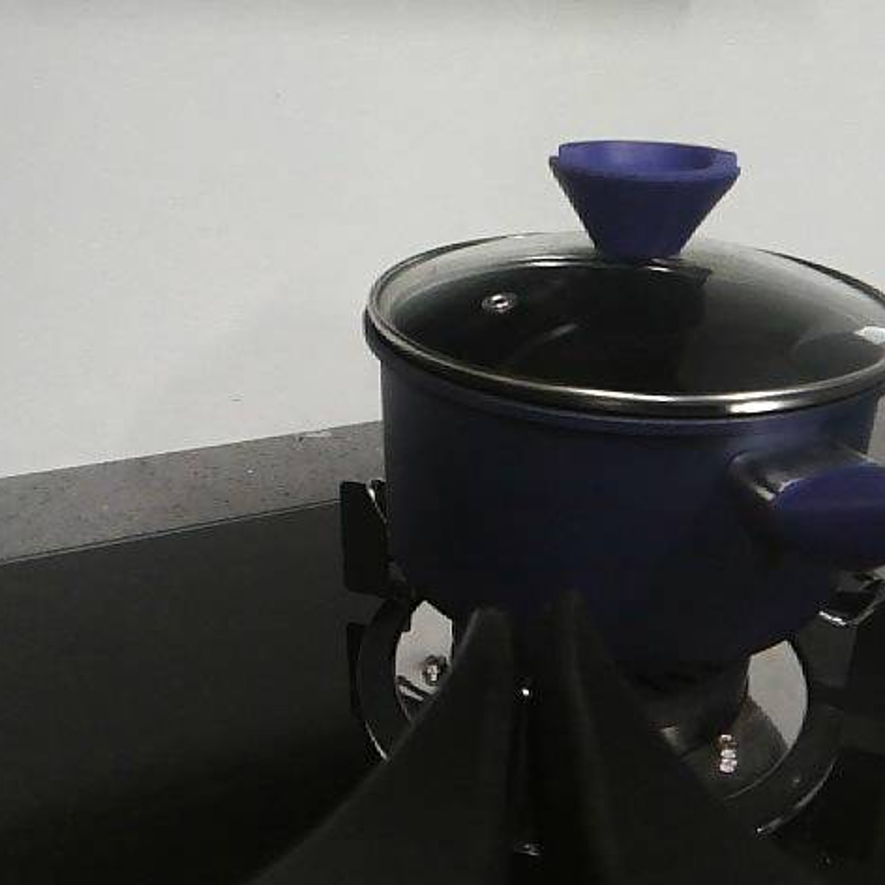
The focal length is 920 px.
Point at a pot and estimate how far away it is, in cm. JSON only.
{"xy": [627, 420], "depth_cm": 21.4}
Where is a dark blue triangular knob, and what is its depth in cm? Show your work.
Location: (638, 195)
Edges: (569, 199), (719, 199)
Apparent size = 719 - 569 = 150 px
True size ~ 4.4 cm
Depth = focal length * true size / apparent size = 920 * 4.4 / 150 = 27.0 cm
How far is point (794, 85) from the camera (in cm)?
62.6
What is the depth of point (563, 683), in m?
0.092
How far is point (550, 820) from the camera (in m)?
0.085
